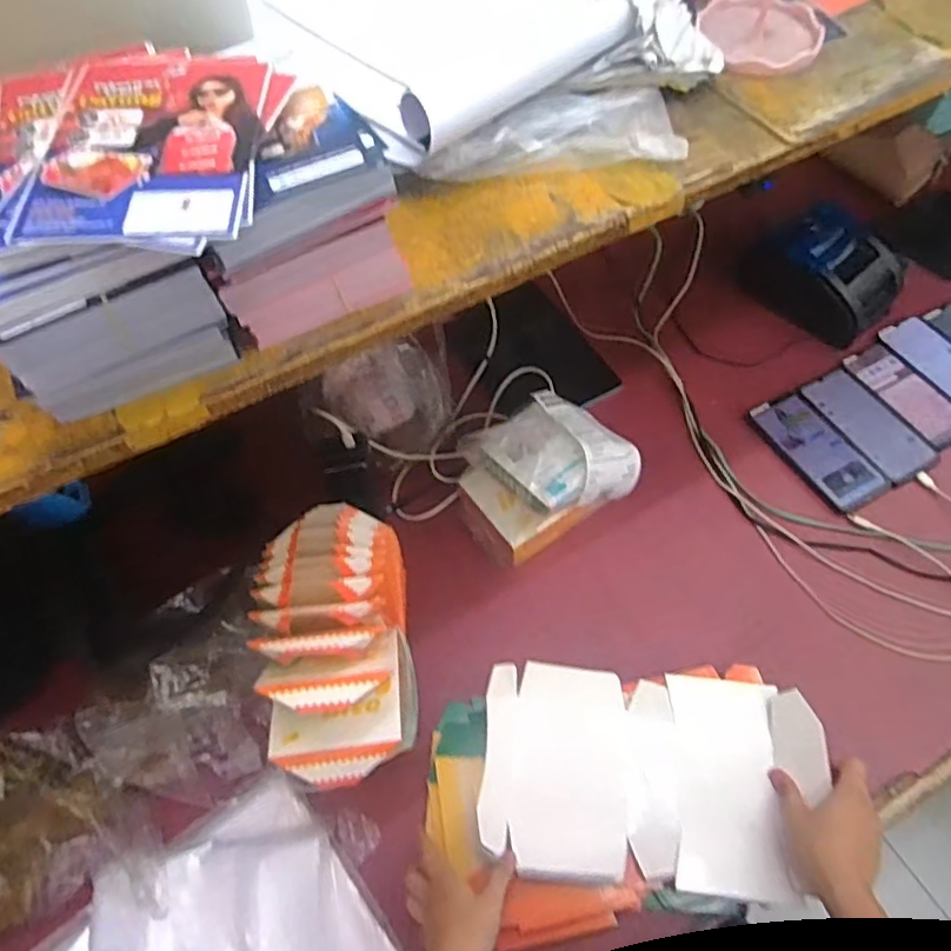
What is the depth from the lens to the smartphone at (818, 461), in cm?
81.8
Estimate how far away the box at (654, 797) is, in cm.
62.2
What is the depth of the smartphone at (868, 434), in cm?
83.8
